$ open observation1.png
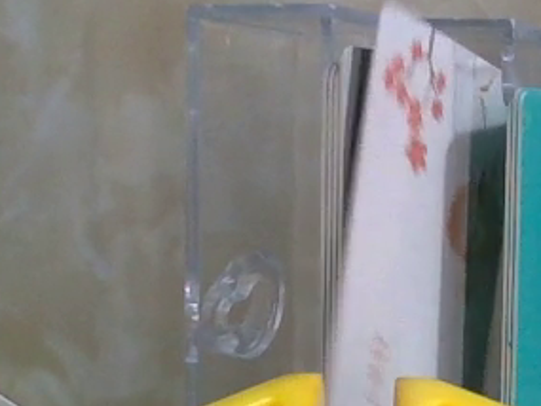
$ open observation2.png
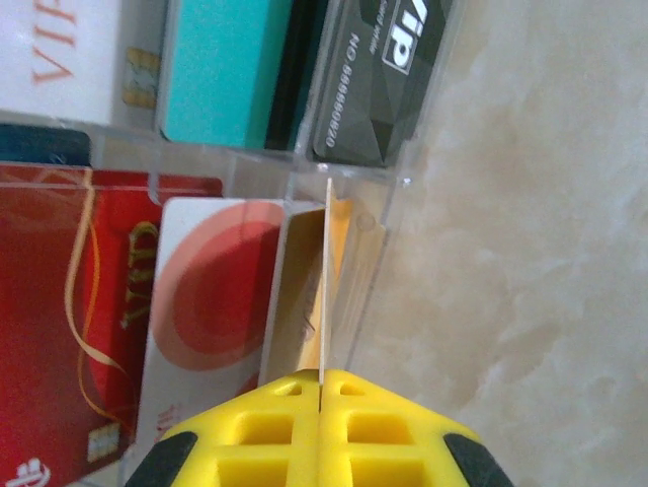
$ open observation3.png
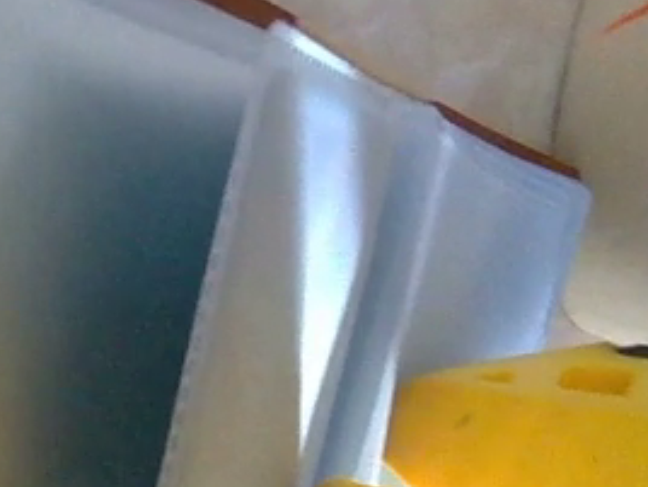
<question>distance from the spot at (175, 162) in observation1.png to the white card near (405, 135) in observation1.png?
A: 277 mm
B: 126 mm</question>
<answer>B</answer>
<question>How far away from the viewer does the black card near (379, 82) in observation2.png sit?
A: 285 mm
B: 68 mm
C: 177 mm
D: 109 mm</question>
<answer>D</answer>
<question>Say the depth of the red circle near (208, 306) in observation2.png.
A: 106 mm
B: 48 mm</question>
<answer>A</answer>
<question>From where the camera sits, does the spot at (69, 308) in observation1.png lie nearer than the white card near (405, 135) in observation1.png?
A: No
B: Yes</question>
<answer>A</answer>
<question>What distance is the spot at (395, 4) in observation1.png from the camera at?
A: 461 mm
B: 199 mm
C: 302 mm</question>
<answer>B</answer>
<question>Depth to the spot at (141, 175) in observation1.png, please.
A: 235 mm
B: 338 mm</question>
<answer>A</answer>
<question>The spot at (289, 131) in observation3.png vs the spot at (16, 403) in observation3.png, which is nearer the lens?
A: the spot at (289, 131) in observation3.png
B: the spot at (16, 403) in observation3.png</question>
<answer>B</answer>
